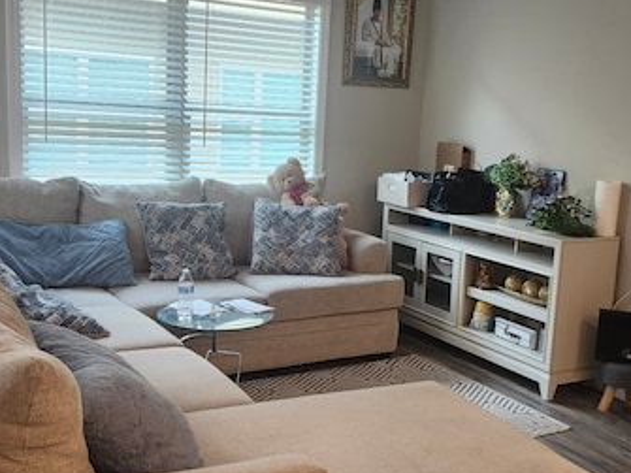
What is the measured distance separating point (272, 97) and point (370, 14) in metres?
0.80

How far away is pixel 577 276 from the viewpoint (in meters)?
3.67

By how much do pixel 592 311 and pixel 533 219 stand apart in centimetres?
54

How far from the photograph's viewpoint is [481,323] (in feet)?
13.6

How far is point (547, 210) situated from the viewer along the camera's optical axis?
151 inches

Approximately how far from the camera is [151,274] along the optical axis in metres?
4.00

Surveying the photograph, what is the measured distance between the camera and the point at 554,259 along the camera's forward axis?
3.64 metres

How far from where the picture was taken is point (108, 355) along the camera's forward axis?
187 cm

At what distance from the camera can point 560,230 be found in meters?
3.76

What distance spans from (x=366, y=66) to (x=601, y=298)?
2.08 metres

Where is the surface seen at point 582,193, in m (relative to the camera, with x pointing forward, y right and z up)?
(3.99, 1.37, 0.22)

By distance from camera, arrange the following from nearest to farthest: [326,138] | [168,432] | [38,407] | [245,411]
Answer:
[38,407] → [168,432] → [245,411] → [326,138]

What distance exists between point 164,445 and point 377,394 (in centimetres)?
101

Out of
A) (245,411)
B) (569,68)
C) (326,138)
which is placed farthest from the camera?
(326,138)

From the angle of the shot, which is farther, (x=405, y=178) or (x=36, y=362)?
(x=405, y=178)

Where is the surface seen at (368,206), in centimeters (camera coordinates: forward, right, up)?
(514, 34, 19)

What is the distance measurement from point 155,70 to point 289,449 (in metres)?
2.89

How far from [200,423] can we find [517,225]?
236cm

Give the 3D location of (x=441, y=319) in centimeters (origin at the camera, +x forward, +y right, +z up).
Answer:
(441, 71, -46)

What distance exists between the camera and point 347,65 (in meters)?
4.88

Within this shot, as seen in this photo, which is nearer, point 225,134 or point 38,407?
point 38,407

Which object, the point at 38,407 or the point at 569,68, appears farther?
the point at 569,68

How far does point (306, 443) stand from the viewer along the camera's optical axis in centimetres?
206
